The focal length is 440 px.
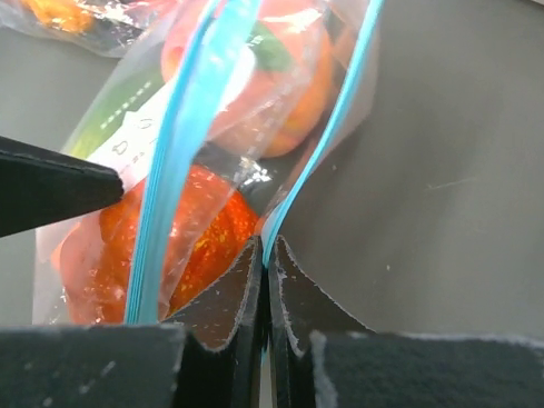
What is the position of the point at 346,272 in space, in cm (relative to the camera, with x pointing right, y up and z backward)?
(3.5, -3.2, -20.7)

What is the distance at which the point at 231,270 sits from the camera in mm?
110

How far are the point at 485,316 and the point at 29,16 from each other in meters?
0.341

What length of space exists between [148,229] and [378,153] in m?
0.134

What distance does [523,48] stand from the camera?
0.214 m

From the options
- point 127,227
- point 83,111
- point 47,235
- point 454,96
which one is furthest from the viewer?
point 83,111

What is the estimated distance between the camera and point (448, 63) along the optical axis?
22.5 cm

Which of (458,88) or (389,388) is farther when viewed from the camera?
(458,88)

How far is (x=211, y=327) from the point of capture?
0.076 meters

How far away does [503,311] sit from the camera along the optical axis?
0.179 meters

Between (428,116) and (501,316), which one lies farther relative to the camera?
(428,116)

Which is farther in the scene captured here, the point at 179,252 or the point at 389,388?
the point at 179,252

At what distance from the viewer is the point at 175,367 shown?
3.3cm

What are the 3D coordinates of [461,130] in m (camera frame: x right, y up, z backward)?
(0.093, 0.036, -0.210)

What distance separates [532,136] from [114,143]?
7.25 inches

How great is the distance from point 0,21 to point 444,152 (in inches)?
14.22

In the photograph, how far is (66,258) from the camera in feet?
0.532

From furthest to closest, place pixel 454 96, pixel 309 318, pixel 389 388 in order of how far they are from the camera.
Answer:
pixel 454 96 > pixel 309 318 > pixel 389 388

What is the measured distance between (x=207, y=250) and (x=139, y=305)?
4.0 cm

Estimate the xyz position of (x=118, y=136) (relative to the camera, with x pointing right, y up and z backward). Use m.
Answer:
(-0.059, 0.026, -0.166)

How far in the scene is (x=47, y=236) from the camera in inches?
6.78

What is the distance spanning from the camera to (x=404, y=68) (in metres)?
0.233

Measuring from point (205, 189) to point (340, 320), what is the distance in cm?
9.6
